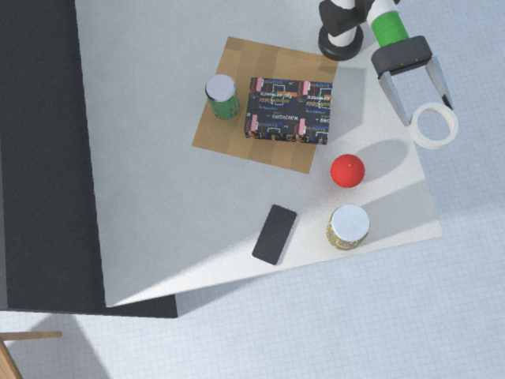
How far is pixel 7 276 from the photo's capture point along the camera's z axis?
765mm

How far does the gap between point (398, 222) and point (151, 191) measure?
1.980 feet

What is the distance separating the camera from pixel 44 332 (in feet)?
5.79

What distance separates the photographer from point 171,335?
1862mm

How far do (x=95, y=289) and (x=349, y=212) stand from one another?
2.056 feet

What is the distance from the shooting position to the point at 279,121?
1.13 m

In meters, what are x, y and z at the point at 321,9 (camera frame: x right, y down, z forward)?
(0.165, -0.432, 1.111)

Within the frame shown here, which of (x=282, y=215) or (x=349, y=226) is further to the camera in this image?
(x=282, y=215)

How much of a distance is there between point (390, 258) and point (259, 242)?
0.96 m

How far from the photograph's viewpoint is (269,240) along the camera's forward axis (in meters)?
1.10

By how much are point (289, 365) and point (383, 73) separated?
1233mm

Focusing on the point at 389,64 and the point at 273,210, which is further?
the point at 273,210

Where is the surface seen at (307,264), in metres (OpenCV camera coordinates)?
(0.129, 0.177, 1.088)

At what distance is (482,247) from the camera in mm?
1862

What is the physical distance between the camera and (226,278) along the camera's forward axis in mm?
1087

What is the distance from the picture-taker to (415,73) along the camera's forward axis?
6.878 ft

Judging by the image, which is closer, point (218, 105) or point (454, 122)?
point (454, 122)
